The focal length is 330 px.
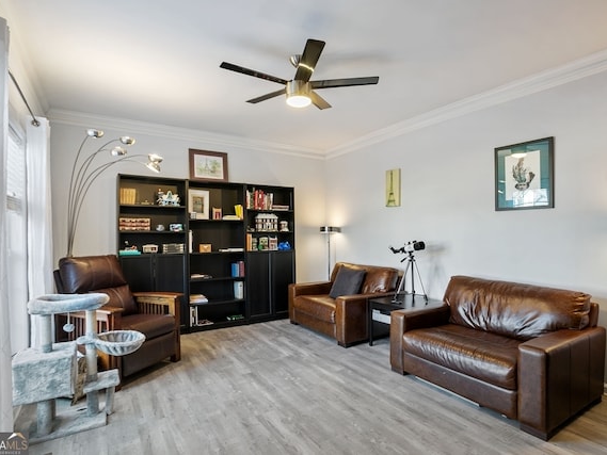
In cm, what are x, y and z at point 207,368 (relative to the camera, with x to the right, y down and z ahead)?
(-93, 136, 324)

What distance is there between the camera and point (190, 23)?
228 centimetres

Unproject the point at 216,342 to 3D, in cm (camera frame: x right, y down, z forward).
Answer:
(-105, 138, 401)

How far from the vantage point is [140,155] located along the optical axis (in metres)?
4.32

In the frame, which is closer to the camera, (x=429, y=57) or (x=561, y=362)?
(x=561, y=362)

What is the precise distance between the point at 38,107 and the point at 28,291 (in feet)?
6.45

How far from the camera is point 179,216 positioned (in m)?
4.55

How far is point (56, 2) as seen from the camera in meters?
2.06

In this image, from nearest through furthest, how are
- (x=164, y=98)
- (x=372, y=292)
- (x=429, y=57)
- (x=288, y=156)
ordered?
1. (x=429, y=57)
2. (x=164, y=98)
3. (x=372, y=292)
4. (x=288, y=156)

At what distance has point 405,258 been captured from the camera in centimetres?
427

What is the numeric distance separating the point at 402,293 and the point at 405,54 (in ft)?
8.65

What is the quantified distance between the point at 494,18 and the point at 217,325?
436 centimetres

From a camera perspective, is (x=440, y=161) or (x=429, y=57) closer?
(x=429, y=57)

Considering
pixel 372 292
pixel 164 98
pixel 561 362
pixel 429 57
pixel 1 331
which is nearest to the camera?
pixel 1 331

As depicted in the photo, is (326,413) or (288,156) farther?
(288,156)

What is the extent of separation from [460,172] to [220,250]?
3.22 meters

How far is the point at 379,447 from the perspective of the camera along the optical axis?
2.04m

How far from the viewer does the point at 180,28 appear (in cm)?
232

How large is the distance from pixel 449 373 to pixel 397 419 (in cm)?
58

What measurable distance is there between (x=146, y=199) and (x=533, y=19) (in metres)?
4.31

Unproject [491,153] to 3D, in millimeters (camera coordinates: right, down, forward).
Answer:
(1934, -759, 3459)

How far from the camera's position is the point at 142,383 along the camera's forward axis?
9.61 ft

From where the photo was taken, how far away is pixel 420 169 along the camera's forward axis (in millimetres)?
4206
